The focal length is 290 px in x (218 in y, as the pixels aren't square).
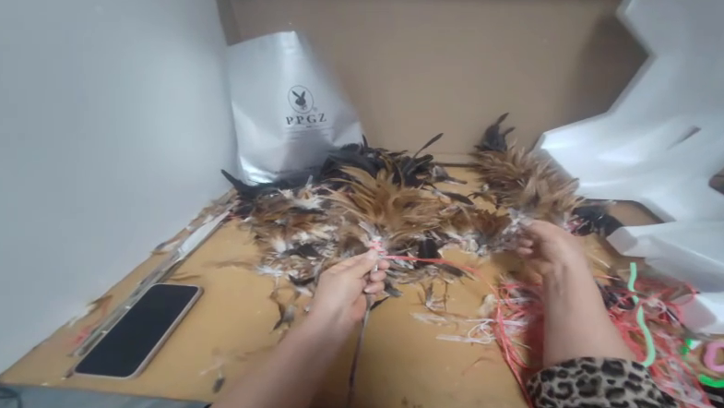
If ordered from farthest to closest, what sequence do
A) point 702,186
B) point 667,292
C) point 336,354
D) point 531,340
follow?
1. point 702,186
2. point 667,292
3. point 531,340
4. point 336,354

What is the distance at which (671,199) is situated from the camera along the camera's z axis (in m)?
0.572

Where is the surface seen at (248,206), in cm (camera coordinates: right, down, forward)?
(-24.4, 1.3, 65.7)

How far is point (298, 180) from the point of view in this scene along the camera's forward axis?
700 mm

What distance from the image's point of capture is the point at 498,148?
2.531ft

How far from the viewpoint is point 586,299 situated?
29.7 centimetres

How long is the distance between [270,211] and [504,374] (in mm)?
510

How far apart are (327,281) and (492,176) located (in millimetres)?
541

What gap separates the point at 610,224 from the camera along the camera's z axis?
55.1 cm

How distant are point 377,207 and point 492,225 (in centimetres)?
27.8

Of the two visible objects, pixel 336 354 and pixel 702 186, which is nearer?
pixel 336 354

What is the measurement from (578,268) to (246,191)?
0.620m

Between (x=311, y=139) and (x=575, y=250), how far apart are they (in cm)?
53.8

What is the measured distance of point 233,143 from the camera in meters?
0.680

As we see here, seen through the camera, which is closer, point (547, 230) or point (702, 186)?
point (547, 230)

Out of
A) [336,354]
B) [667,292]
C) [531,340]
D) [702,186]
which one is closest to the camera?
[336,354]

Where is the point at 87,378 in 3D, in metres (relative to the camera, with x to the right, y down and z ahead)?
(-0.325, 0.276, 0.328)

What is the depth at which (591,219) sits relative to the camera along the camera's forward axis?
566 millimetres

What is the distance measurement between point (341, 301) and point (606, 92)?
866 mm

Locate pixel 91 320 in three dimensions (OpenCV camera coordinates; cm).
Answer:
(-37.9, 21.9, 40.6)

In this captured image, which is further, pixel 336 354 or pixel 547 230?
pixel 547 230

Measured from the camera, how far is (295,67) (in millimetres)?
564

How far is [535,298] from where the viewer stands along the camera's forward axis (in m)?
0.388
